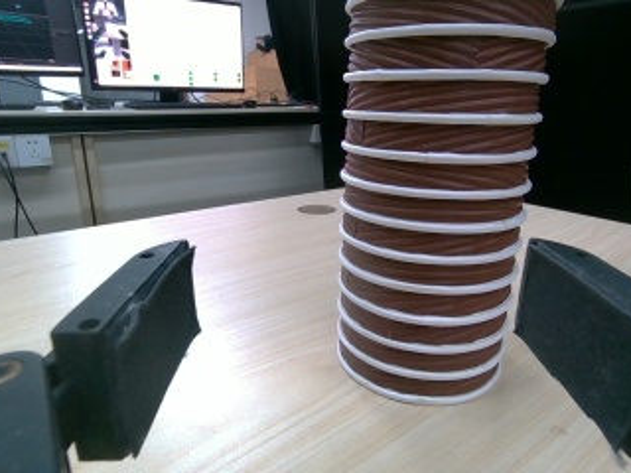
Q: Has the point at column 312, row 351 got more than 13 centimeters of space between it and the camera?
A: yep
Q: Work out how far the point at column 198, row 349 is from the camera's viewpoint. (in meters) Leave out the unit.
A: 0.240
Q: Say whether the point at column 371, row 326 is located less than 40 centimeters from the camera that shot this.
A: yep
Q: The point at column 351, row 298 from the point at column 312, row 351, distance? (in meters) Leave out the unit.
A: 0.052
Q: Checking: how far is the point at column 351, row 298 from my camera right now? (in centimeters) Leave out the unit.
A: 20.6
